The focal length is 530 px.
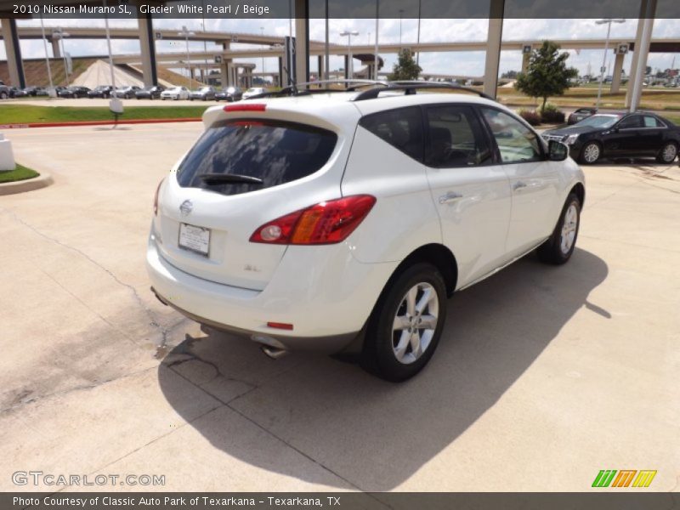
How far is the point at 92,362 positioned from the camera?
12.1ft

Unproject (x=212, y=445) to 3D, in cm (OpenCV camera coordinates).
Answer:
(-69, 104, 288)

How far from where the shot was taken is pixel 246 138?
3.28 m

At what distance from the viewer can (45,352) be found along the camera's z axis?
379 cm

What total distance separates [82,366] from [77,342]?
1.31 ft

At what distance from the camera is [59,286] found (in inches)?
195

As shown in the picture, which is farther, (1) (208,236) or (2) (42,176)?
(2) (42,176)

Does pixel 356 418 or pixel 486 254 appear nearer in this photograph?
pixel 356 418

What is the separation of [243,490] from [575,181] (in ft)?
14.7

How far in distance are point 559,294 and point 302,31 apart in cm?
5167

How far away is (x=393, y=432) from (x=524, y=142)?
2.95 metres

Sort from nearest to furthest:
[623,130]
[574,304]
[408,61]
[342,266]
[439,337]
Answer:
[342,266]
[439,337]
[574,304]
[623,130]
[408,61]

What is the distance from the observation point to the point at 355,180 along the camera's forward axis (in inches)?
116

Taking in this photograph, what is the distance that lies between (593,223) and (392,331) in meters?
5.57

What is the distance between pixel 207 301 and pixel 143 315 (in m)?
1.66

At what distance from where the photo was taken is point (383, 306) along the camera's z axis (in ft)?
10.2

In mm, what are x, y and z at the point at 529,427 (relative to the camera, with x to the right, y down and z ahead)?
(1089, 987, 3035)

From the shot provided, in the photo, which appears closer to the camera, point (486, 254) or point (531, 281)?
point (486, 254)

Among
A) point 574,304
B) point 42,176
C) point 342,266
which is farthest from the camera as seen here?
point 42,176

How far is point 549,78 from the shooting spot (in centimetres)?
2989

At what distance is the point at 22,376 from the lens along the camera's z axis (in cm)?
348

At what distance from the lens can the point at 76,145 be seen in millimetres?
15883

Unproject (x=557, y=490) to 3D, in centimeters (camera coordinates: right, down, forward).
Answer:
(105, 114, 257)
